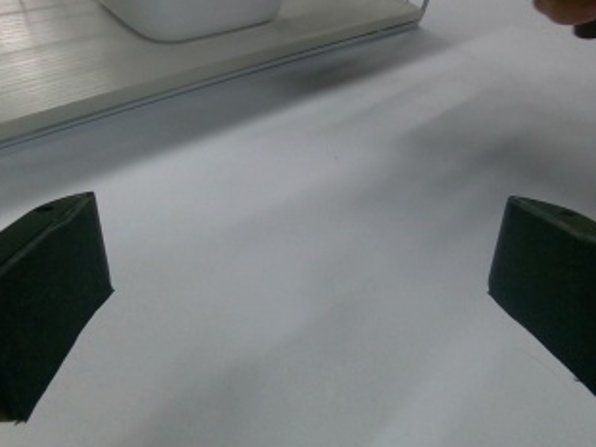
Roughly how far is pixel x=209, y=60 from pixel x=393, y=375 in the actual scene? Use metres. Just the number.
0.208
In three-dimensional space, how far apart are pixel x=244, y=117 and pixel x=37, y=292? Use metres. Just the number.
0.198
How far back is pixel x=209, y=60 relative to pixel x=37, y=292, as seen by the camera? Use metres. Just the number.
0.192
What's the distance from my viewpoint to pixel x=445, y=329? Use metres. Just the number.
0.173
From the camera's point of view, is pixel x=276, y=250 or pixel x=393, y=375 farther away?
pixel x=276, y=250
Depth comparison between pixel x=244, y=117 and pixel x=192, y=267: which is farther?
pixel x=244, y=117
